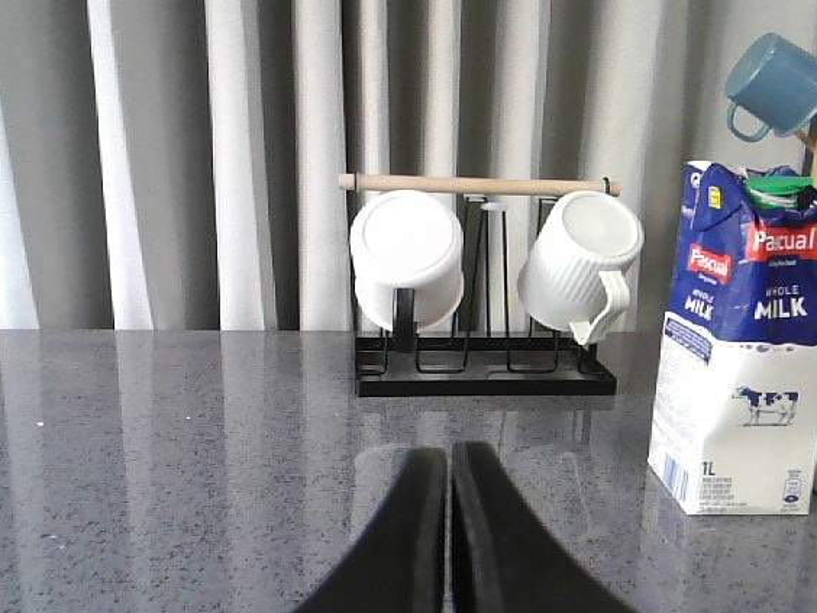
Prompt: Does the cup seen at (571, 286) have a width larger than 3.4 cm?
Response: Yes.

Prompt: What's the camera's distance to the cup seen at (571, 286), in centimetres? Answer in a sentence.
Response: It's about 55.8 cm away.

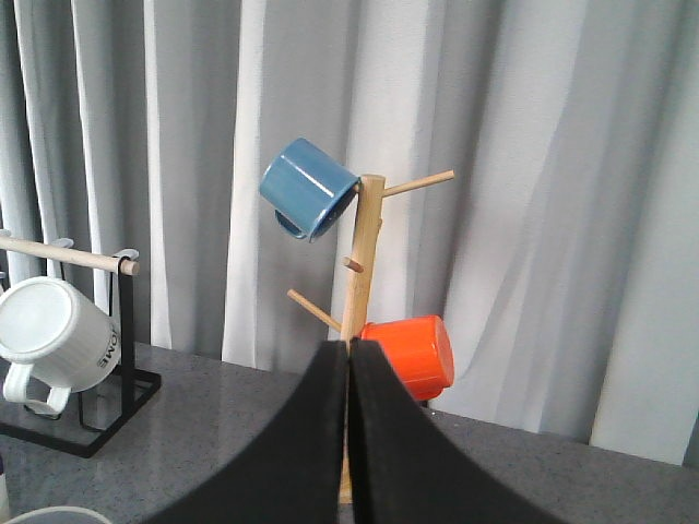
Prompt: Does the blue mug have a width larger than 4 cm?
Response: Yes.

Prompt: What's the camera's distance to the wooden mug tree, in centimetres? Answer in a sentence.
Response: It's about 45.9 cm away.

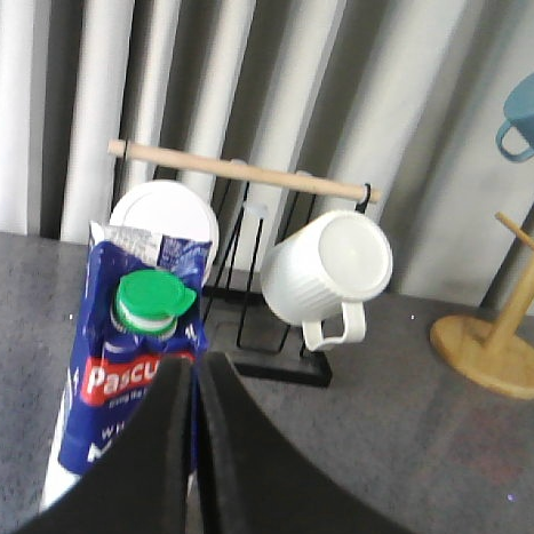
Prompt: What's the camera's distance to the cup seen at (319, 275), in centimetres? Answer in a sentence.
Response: It's about 43.3 cm away.

